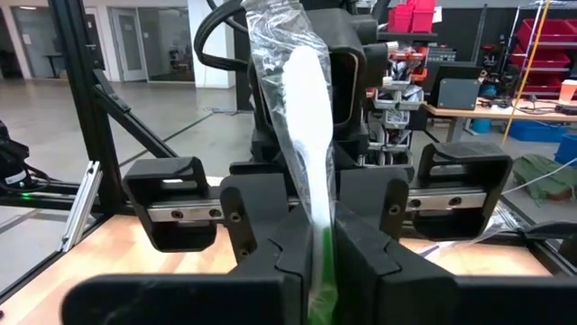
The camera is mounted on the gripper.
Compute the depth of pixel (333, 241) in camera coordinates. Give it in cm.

about 9.0cm

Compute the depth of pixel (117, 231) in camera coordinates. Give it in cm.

about 49.8cm

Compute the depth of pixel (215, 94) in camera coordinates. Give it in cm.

about 549.1cm

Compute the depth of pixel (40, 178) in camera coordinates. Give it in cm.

about 61.1cm

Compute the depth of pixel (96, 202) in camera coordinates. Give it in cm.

about 52.9cm

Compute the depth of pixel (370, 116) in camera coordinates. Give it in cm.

about 206.8cm

